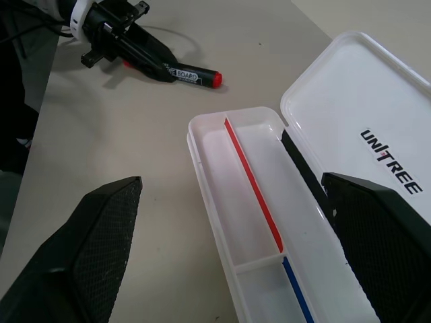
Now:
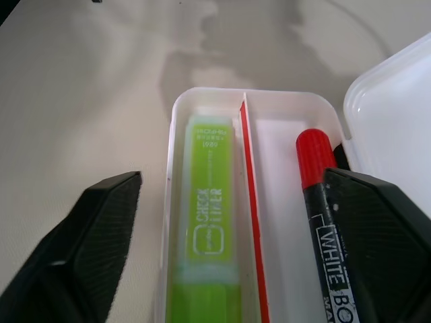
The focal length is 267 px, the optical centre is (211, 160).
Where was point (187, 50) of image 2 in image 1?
[166, 95]
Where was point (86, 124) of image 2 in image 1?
[119, 153]
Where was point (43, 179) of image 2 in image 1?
hidden
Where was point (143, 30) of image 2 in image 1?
[133, 89]
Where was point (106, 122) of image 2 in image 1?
[131, 149]
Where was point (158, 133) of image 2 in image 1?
[166, 148]
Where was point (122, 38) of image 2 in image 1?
[121, 97]
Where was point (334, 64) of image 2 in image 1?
[261, 84]
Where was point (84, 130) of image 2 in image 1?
[119, 157]
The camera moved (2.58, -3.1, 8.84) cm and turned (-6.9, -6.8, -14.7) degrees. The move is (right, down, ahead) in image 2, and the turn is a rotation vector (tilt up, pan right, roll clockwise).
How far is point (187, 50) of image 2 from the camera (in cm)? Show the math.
In image 1: (166, 95)
Lens distortion: small
Without the rotation = (166, 95) rotated by (6.9, 6.8, 14.7) degrees = (219, 55)
Shift in x = 219 - 187 = 32 px
Pixels from centre = 219 - 211 = 8 px
Depth = (focal length × move right - pixels from centre × move ahead) / shift = (267 × 2.58 - 8 × 8.84) / 32 = (688.86 - 70.72) / 32 = 618.14 / 32 = 19.3 cm
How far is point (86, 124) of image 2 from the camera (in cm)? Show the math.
In image 1: (119, 153)
Lens distortion: small
Without the rotation = (119, 153) rotated by (6.9, 6.8, 14.7) degrees = (161, 103)
Shift in x = 161 - 86 = 75 px
Pixels from centre = 161 - 211 = -50 px
Depth = (focal length × move right - pixels from centre × move ahead) / shift = (267 × 2.58 - (-50) × 8.84) / 75 = (688.86 - (-442)) / 75 = 1130.86 / 75 = 15.1 cm
